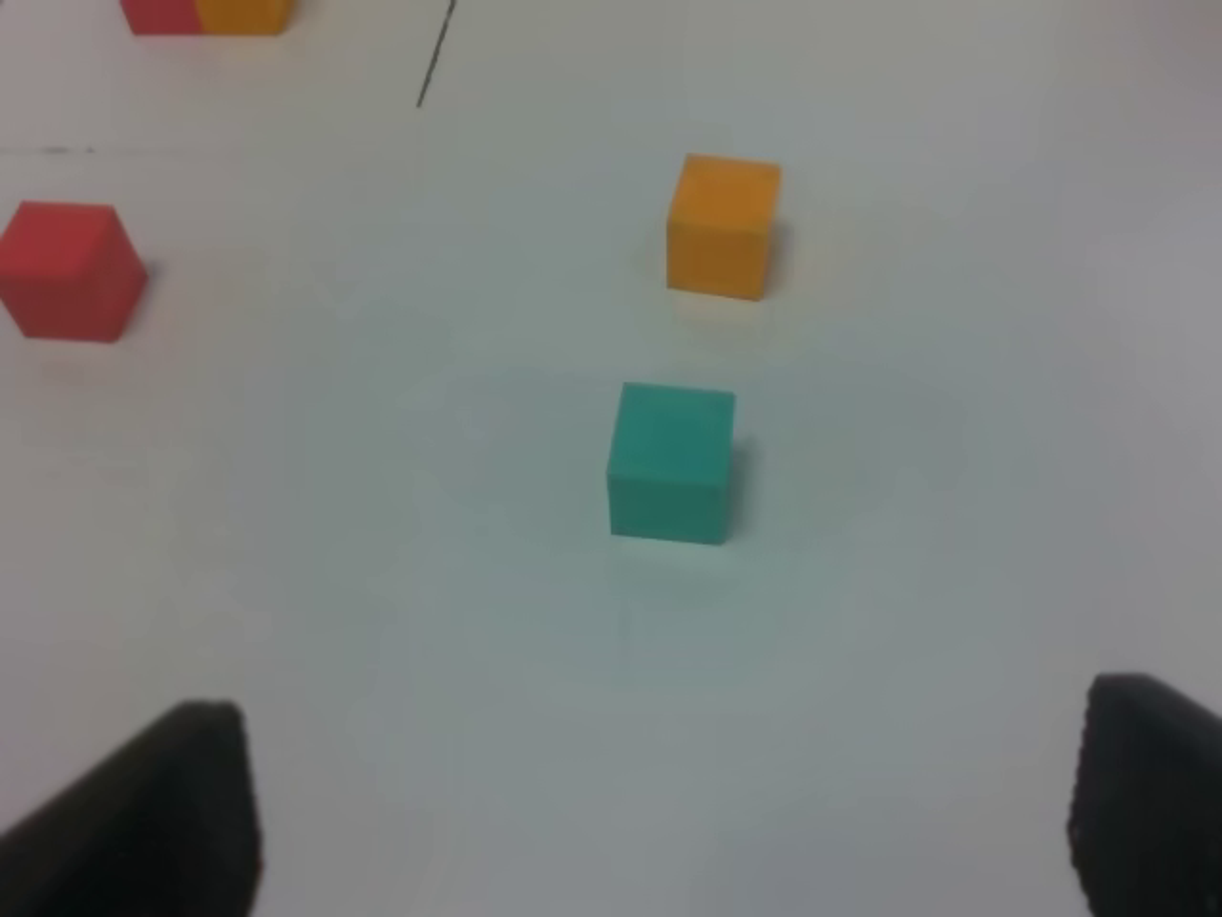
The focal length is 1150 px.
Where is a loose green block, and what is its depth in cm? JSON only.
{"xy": [671, 465], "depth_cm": 38.7}
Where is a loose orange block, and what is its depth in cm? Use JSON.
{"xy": [724, 224], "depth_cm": 45.6}
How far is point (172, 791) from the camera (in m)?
0.10
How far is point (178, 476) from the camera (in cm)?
43.7
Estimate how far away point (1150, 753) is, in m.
0.10
